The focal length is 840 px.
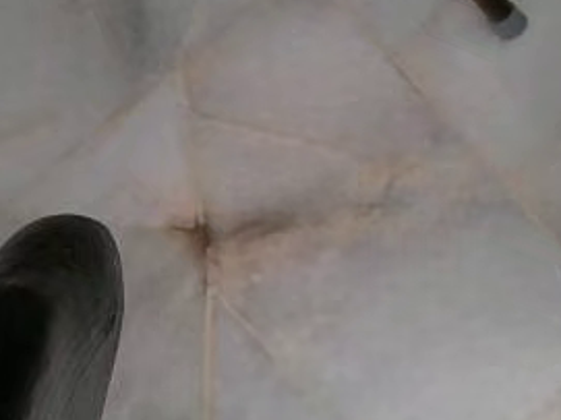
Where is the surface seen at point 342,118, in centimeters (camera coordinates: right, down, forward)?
(5.0, -7.4, 69.7)

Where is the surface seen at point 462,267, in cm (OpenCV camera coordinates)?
(14.5, 4.7, 68.5)

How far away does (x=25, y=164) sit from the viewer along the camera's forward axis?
0.681 m

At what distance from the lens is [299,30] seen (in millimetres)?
706

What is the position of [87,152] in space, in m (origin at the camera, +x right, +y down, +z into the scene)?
(-0.160, -0.047, 0.685)

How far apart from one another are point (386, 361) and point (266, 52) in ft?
0.887

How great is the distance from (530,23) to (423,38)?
9.3cm

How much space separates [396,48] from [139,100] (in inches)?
8.64

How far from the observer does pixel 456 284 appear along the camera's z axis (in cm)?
68.2

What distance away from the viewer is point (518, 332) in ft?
2.230

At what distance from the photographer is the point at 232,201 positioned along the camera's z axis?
26.90 inches

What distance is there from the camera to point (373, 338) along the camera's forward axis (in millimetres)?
672

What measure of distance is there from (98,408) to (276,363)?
1.917 ft

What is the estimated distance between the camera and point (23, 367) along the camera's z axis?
6.5 centimetres

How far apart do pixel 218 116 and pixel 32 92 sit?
0.520ft

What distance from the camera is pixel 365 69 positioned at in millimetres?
704

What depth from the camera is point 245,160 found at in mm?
689

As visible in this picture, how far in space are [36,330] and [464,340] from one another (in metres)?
0.636
